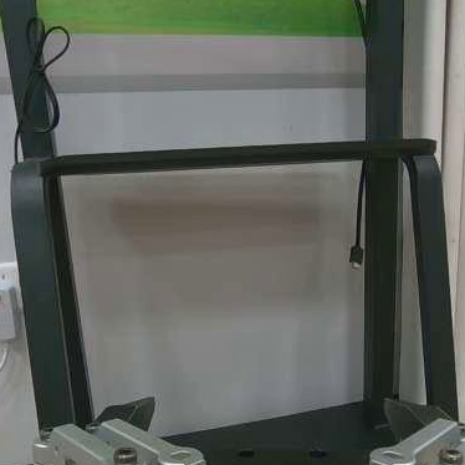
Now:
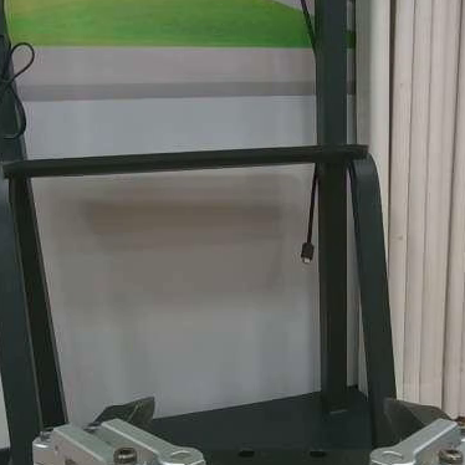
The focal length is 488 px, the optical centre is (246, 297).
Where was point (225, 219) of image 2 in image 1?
[263, 220]
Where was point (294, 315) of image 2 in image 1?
[332, 322]
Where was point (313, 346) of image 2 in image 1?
[352, 354]
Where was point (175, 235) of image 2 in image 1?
[211, 237]
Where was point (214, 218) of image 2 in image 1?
[251, 219]
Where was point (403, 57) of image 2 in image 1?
[460, 46]
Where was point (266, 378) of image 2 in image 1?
[303, 389]
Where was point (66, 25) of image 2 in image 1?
[99, 11]
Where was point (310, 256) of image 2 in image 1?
[359, 261]
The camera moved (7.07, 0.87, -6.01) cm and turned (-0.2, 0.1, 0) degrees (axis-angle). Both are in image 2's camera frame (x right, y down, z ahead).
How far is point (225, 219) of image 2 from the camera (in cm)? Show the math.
Same point in image 1: (263, 220)
Lens distortion: small
With the camera's turn undone = (263, 220) rotated by (0.2, -0.1, 0) degrees = (262, 218)
Parallax in x = 262 - 225 = 37 px
Pixels from centre = 262 - 246 = 16 px
Depth = (focal length * move right - pixels from centre * move ahead) / parallax = (488 * 7.07 - 16 * (-6.01)) / 37 = (3450.16 - (-96.16)) / 37 = 3546.32 / 37 = 95.8 cm
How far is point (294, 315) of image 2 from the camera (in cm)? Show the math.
Same point in image 1: (332, 322)
Lens distortion: small
With the camera's turn undone = (332, 322) rotated by (0.2, -0.1, 0) degrees = (331, 320)
Parallax in x = 331 - 294 = 37 px
Pixels from centre = 331 - 246 = 85 px
Depth = (focal length * move right - pixels from centre * move ahead) / parallax = (488 * 7.07 - 85 * (-6.01)) / 37 = (3450.16 - (-510.85)) / 37 = 3961.01 / 37 = 107.1 cm
